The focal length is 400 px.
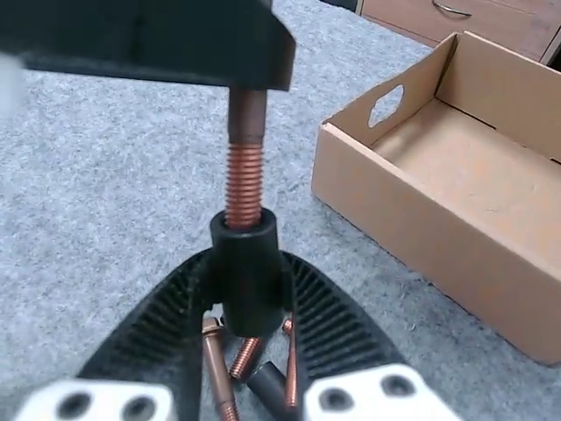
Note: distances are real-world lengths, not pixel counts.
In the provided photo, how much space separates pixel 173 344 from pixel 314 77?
352 millimetres

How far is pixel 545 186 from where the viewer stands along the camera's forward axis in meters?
0.312

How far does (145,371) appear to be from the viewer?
0.083m

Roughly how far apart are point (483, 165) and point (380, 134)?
0.085m

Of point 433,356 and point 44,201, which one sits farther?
point 44,201

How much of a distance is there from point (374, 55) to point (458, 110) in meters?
0.115

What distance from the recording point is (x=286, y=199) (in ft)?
0.974

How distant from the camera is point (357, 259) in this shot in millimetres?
266

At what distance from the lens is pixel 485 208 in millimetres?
297

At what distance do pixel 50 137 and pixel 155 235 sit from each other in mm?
140

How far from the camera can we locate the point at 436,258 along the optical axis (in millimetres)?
234

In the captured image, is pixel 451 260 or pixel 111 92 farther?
pixel 111 92

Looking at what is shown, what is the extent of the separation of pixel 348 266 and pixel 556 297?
11.3 centimetres

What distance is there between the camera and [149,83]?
14.85 inches

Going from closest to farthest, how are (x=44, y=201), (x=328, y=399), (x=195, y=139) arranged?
(x=328, y=399) → (x=44, y=201) → (x=195, y=139)

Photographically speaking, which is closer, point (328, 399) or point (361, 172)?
point (328, 399)

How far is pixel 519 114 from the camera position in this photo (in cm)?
32.7

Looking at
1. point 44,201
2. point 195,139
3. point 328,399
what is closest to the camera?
point 328,399

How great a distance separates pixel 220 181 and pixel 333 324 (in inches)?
8.67

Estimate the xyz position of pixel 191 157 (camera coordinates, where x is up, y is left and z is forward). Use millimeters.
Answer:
(39, 67, 320)

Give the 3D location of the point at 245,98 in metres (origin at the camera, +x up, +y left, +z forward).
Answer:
(0.028, 0.007, 0.104)

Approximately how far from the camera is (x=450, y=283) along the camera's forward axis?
0.240 meters

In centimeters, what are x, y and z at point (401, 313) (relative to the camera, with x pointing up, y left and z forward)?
(-6.6, -7.7, 24.4)
